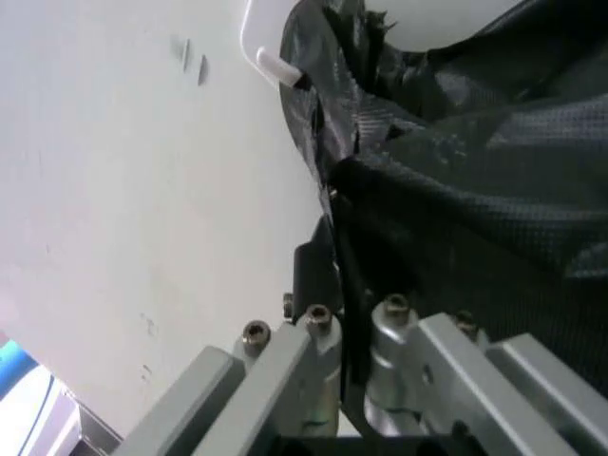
1. Taking point (421, 61) as the reference, how far behind it is point (222, 252) in depth in centimeters? Just the number.
13.0
2. is point (236, 86) more distant from the lens than point (241, 175)
Reply YES or NO.
NO
3. Tell me the distance between point (409, 82) and point (142, 281). Use centimeters. Just the number.
32.2
4. What's the range from the camera to point (142, 281) in centimeters? Just the number.
34.4
5. Measure how far point (421, 61) and point (205, 169) are from each other. Use centimeters. Just the number.
15.8
6. I'm trying to figure out how much farther back point (205, 169) is than point (409, 82). Any idea in centimeters? Just the number.
9.6
7. How far is point (222, 252) to point (236, 86) in centimeters? Just the number.
11.2
